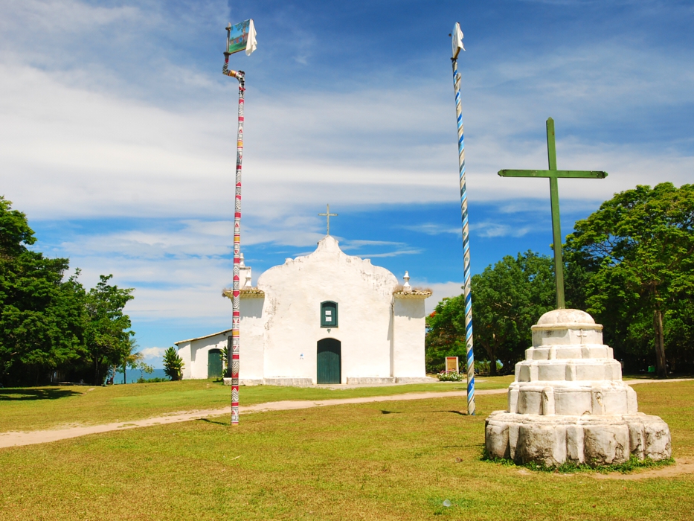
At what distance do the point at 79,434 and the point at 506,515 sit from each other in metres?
9.15

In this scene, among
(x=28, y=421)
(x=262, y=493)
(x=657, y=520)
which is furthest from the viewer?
(x=28, y=421)

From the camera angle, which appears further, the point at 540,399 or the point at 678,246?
the point at 678,246

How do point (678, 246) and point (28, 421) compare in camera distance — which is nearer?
point (28, 421)

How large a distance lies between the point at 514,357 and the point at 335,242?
820 inches

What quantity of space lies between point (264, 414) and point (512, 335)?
1044 inches

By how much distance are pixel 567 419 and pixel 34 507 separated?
6.20 meters

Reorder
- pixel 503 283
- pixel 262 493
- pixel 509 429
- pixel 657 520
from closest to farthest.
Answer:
1. pixel 657 520
2. pixel 262 493
3. pixel 509 429
4. pixel 503 283

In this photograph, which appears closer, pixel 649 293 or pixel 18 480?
pixel 18 480

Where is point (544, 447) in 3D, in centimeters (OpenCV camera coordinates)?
(242, 229, 694)

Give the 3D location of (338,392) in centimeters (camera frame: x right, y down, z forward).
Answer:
(-34, 497, 2122)

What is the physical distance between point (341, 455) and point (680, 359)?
104ft

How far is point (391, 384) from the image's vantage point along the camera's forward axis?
2606cm

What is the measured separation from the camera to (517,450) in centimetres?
728

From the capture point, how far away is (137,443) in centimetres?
976

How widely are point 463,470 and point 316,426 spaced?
16.4 ft

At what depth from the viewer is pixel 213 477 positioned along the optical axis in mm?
7148

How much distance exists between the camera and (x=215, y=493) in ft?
20.8

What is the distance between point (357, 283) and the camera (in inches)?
1098

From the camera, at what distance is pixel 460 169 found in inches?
534

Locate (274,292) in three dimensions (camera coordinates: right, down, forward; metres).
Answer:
(-3.47, 1.56, 27.06)

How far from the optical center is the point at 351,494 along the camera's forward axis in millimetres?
6169

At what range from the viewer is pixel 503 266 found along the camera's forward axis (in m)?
37.7
